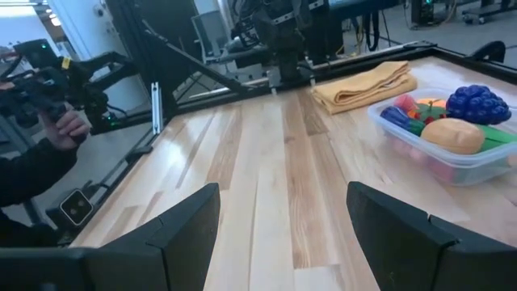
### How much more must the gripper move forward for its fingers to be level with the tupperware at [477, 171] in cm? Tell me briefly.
15.1 centimeters along the approach axis.

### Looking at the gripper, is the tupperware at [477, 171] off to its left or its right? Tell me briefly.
Confirmed: right.

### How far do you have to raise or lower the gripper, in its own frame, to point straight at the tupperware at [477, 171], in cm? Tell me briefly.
It's 6.4 centimeters down in the gripper's frame.

